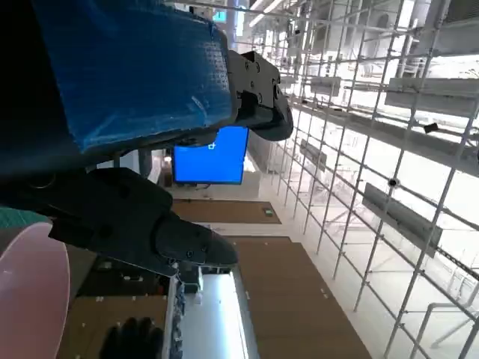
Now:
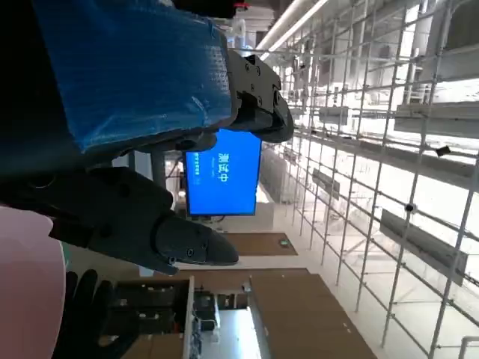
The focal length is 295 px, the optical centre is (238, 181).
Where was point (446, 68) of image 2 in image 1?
[443, 42]
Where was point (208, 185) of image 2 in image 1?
[195, 153]
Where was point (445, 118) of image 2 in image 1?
[436, 95]
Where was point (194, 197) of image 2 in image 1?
[180, 164]
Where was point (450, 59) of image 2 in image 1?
[449, 33]
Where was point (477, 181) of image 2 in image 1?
[459, 159]
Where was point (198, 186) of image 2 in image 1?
[185, 154]
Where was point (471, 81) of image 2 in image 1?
[466, 58]
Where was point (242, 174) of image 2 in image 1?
[230, 143]
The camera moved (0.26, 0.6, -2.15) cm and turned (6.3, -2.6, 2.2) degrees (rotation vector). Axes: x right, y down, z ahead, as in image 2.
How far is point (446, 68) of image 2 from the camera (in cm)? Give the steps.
Same point in image 1: (443, 42)
Lens distortion: small
Without the rotation = (443, 42) rotated by (-6.3, 2.6, -2.2) degrees = (448, 68)
Shift in x = 448 - 446 = 2 px, too small to triangulate
Depth by eye ≈ 249.8 cm
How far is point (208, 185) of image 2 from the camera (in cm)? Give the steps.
Same point in image 1: (195, 153)
Lens distortion: small
Without the rotation = (195, 153) rotated by (-6.3, 2.6, -2.2) degrees = (208, 187)
Shift in y = 187 - 185 = 2 px, too small to triangulate
Depth by eye ≈ 147.6 cm
